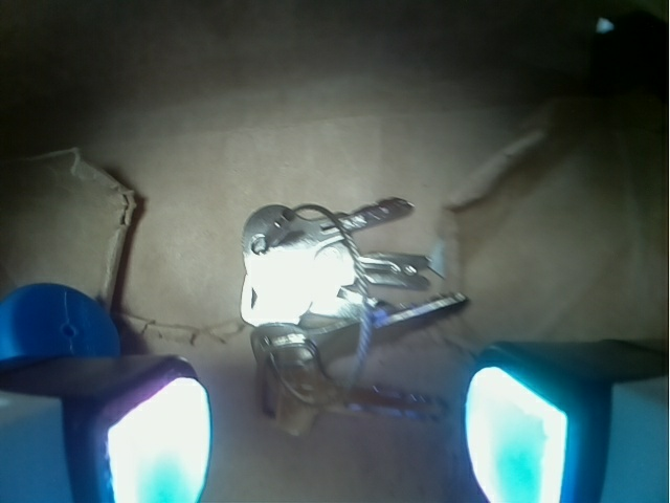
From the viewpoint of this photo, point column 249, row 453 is 0.100 metres away.
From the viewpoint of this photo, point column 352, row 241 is 0.100 metres away.
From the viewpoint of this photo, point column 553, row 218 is 0.091 metres away.
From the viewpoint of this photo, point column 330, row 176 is 0.102 metres away.
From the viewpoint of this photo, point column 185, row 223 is 0.106 metres away.
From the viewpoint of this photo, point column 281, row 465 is 0.099 metres away.
